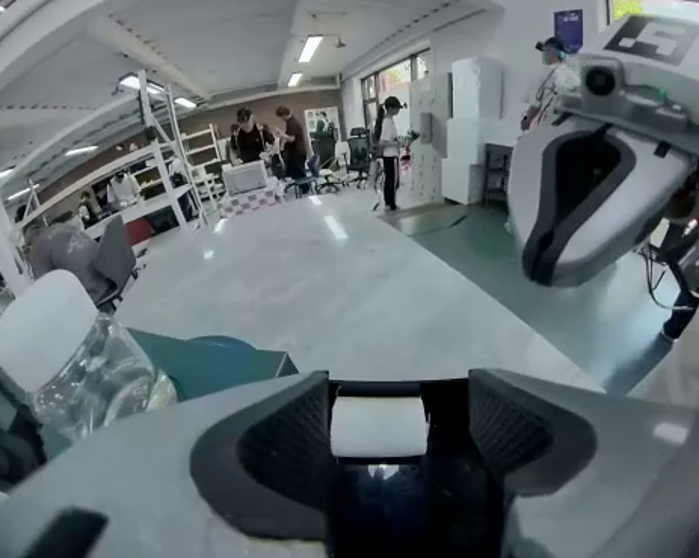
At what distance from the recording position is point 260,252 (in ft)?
1.755

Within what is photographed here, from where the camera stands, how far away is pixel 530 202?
0.075 m

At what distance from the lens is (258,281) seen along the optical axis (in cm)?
43.8

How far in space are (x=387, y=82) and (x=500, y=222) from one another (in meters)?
4.258

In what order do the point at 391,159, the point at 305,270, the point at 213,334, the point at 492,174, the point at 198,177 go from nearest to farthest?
1. the point at 213,334
2. the point at 305,270
3. the point at 492,174
4. the point at 391,159
5. the point at 198,177

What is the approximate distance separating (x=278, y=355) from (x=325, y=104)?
6.769m

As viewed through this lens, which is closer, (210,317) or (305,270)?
(210,317)

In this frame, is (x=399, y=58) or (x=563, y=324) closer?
(x=563, y=324)

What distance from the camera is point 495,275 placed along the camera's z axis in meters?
1.505

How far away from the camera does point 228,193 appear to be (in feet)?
7.931

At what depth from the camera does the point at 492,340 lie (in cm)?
24.2

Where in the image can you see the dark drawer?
[403,528]

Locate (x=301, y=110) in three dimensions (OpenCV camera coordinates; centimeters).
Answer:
(-143.2, -425.3, 507.3)

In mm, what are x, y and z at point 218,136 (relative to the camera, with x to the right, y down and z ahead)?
(-3596, -3567, 5133)

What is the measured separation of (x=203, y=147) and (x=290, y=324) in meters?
7.056

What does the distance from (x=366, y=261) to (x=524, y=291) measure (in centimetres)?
147.6

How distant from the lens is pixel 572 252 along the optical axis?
59 mm

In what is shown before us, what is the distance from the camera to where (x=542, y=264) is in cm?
6.6
